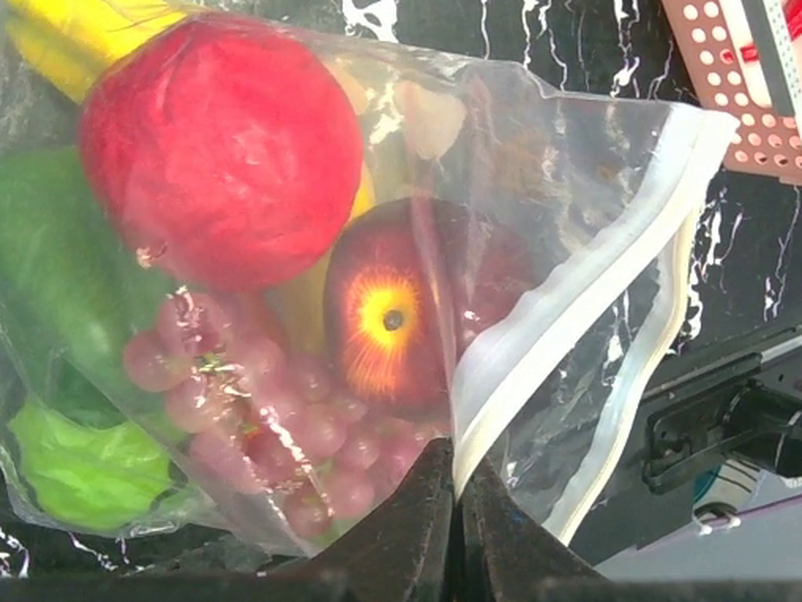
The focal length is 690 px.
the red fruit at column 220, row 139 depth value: 17.8cm
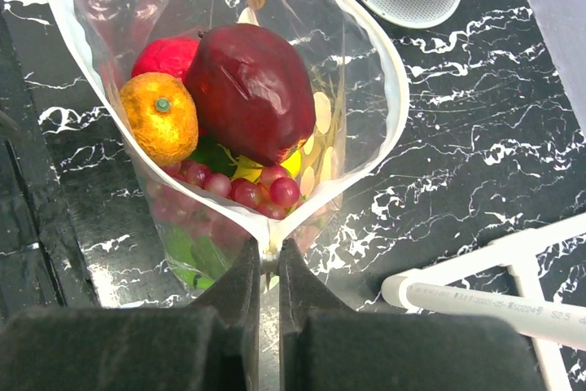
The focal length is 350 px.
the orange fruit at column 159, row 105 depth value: 18.3cm
